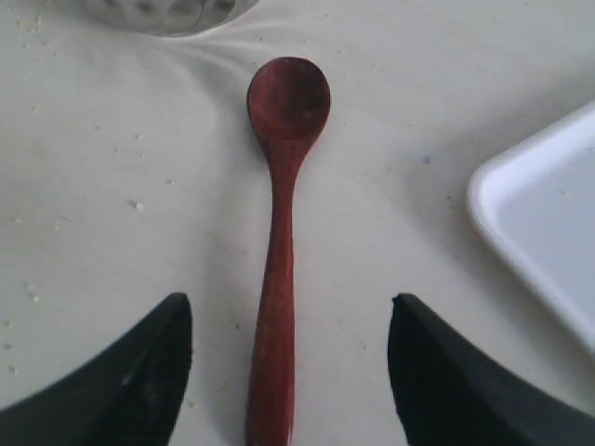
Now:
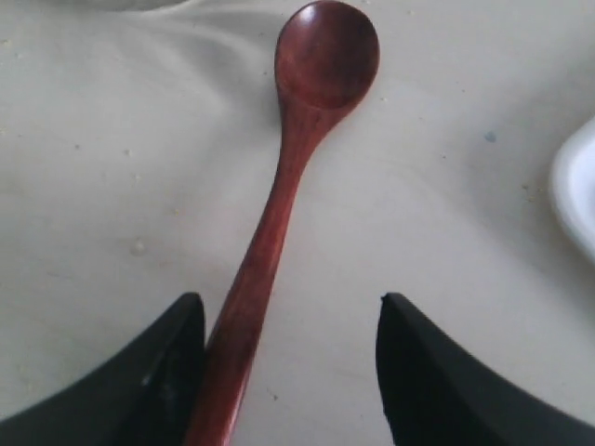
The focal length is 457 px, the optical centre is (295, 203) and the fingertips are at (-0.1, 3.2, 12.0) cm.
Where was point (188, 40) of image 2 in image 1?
[196, 62]
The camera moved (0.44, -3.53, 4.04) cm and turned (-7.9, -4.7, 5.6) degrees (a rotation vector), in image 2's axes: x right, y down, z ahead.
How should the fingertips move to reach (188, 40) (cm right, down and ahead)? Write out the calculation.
Same point in image 1: (196, 62)
Lens distortion: small
With the camera's turn undone = (196, 62) rotated by (7.9, 4.7, -5.6) degrees = (214, 2)
Disparity in y = 2 − 40 = -38 px
Pixels from centre = 2 − 203 = -201 px
Depth = (focal length × move down − pixels from centre × move ahead) / disparity = (457 × (-3.53) − (-201) × 4.04) / (-38) = (-1613.21 − (-812.04)) / (-38) = -801.17 / (-38) = 21.1 cm
Right of the camera = (x − centre x) × depth / focal length = (188 − 295) × 21.1 / 457 = -4.9 cm
Down from the camera = (y − centre y) × depth / focal length = (40 − 203) × 21.1 / 457 = -7.5 cm
Offset = (right, down, depth) − fingertips = (-4.9, -7.5, 21.1) − (-0.1, 3.2, 12.0) = (-4.8, -10.7, 9.1) cm
Is that point where the fingertips would close? no
